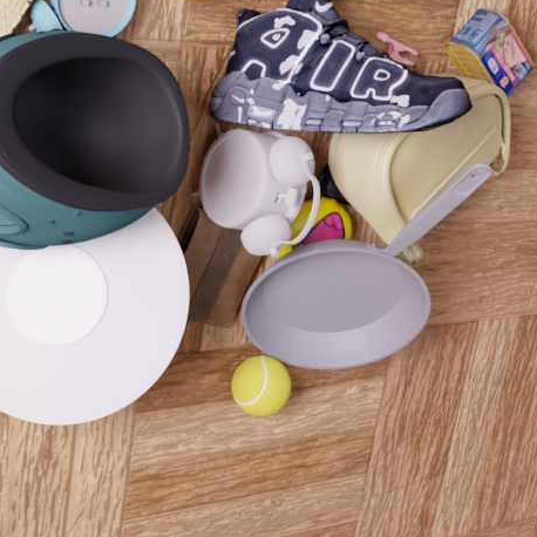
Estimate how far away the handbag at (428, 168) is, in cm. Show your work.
Edges: (336, 187), (510, 107)
Actual span: about 20.6 cm
Apparent span = sqrt((510 - 336)^2 + (187 - 107)^2) = 192 px
Focal length: about 1080 px
Distance from the camera = focal length * actual span / apparent span = 1080 * 20.6 / 192 = 115.9 cm
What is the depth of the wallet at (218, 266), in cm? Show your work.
Edges: (203, 210), (203, 324)
Actual span: about 11.8 cm
Apparent span = 324 - 210 = 114 px
Distance from the camera = focal length * actual span / apparent span = 1080 * 11.8 / 114 = 111.8 cm
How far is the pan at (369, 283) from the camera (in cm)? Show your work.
Edges: (249, 288), (492, 172)
Actual span: about 27.5 cm
Apparent span = sqrt((492 - 249)^2 + (288 - 172)^2) = 269 px
Distance from the camera = focal length * actual span / apparent span = 1080 * 27.5 / 269 = 110.4 cm
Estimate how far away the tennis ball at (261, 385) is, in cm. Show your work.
Edges: (261, 354), (261, 416)
Actual span: about 6.8 cm
Apparent span = 416 - 354 = 62 px
Distance from the camera = focal length * actual span / apparent span = 1080 * 6.8 / 62 = 118.5 cm
